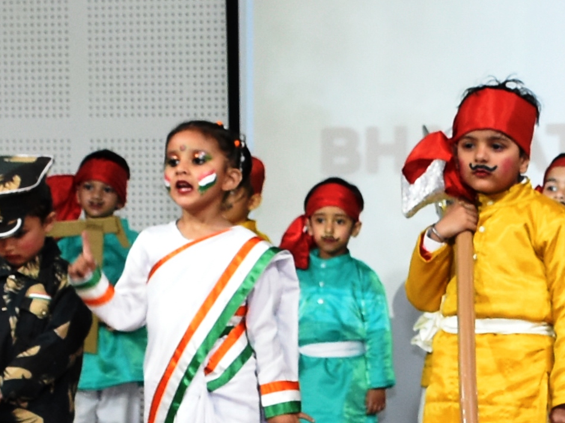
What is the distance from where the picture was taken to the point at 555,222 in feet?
15.5

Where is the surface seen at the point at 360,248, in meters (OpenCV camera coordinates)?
(0.34, 0.16, 8.65)

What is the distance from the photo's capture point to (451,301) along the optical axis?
472cm

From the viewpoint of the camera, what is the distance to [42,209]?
5382mm

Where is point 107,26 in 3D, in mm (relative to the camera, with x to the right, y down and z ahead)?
(-768, -819, 9038)

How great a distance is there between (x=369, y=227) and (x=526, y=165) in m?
3.98

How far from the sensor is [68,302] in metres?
5.32

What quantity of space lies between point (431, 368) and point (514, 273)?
310 millimetres

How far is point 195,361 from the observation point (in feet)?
16.3

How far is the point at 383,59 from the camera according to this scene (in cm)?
859

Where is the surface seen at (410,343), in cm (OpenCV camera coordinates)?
(56, 58, 870)

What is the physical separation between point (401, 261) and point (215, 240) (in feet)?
12.1

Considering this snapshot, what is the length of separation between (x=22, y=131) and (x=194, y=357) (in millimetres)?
4387

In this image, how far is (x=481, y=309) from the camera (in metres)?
4.65

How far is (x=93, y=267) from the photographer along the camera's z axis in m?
5.08

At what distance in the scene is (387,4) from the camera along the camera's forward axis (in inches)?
338
